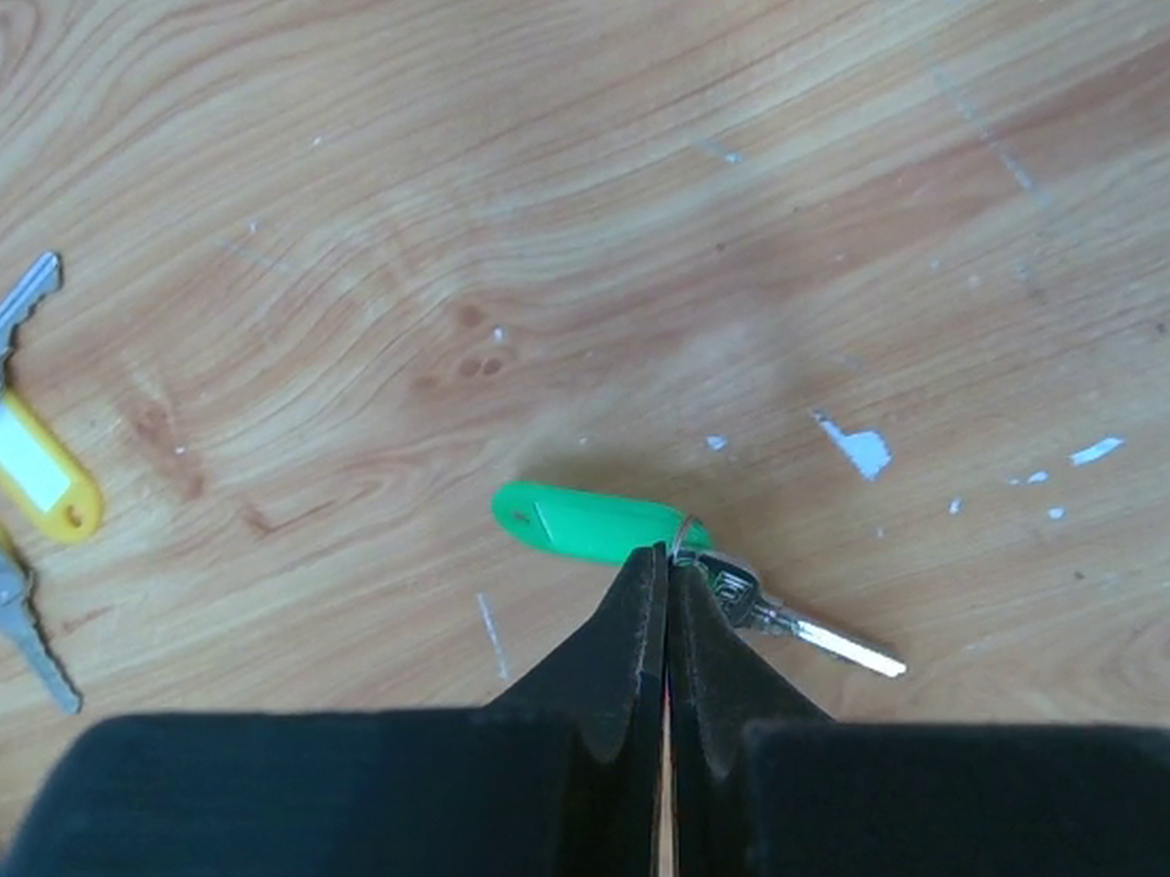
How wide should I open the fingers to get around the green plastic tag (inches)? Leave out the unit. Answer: 0.5
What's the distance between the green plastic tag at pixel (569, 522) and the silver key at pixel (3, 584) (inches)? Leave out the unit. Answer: 6.8
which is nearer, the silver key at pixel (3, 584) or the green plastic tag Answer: green plastic tag
